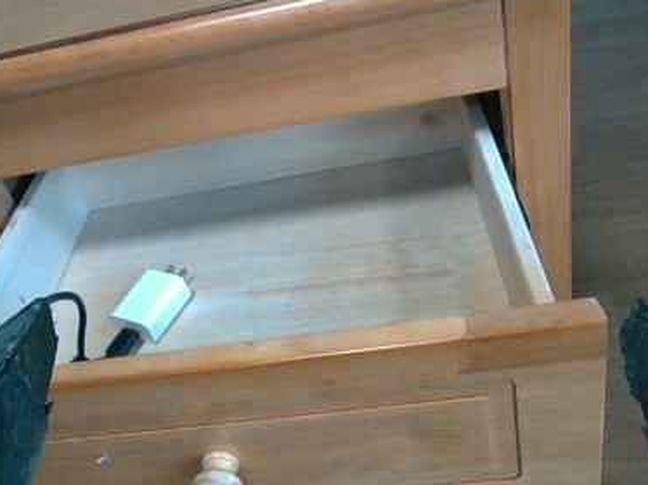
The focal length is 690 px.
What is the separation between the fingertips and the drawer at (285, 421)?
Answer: 239 mm
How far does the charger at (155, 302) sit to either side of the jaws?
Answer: 87 mm left
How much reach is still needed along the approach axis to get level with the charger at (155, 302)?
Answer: 287 mm
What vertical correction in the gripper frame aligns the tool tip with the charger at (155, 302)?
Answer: 253 mm down
